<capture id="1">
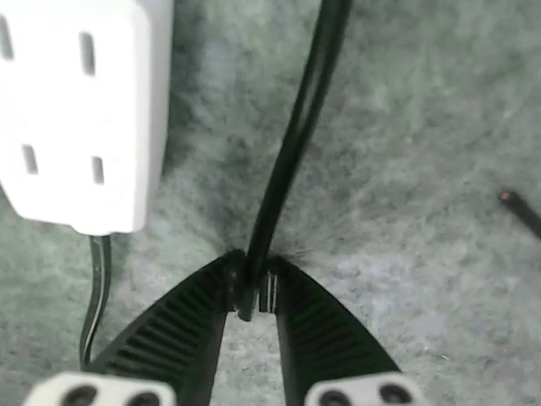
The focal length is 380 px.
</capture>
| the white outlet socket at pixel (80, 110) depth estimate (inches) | 3 |
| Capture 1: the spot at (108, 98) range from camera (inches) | 3 |
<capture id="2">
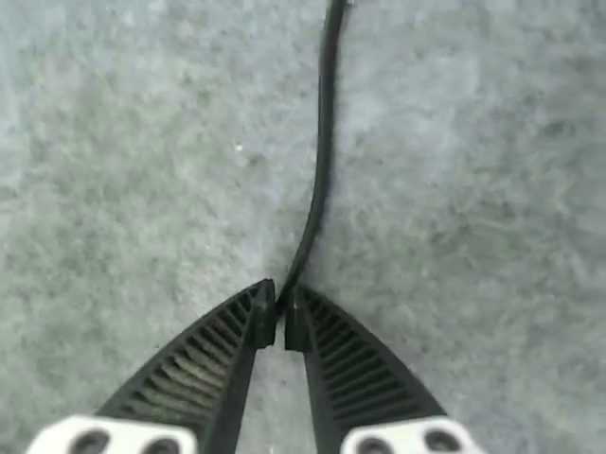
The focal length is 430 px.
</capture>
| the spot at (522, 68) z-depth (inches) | 5 |
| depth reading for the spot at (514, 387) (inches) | 5 |
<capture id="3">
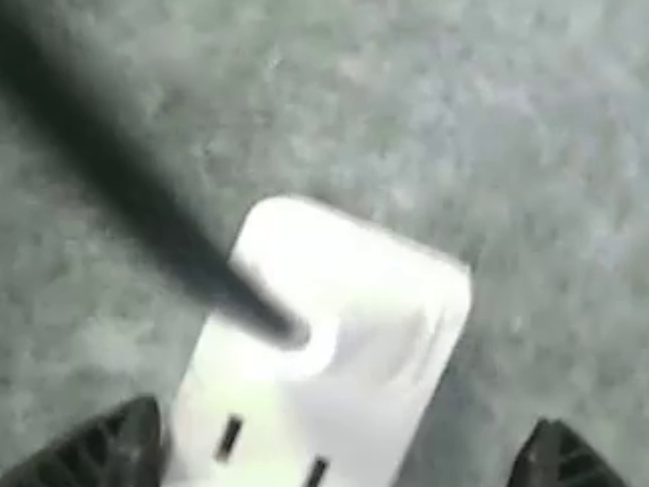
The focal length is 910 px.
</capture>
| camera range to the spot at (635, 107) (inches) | 6 |
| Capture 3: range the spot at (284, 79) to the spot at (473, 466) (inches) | 3 |
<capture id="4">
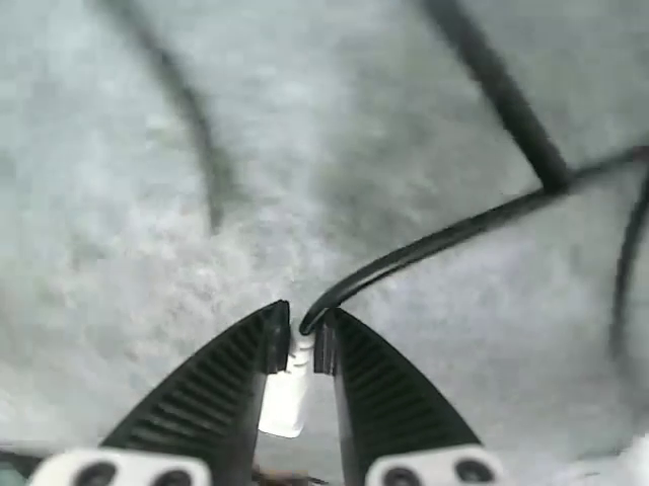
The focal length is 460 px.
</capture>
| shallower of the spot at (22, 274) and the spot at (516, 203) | spot at (516, 203) |
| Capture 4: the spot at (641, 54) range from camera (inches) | 4 |
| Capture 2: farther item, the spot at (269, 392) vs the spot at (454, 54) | spot at (269, 392) |
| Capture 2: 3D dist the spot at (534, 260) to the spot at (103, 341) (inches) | 6 |
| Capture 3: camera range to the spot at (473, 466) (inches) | 6 |
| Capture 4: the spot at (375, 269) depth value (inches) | 6 |
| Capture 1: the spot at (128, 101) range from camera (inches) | 3 |
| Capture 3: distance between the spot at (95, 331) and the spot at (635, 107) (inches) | 4 |
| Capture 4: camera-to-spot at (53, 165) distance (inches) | 5 |
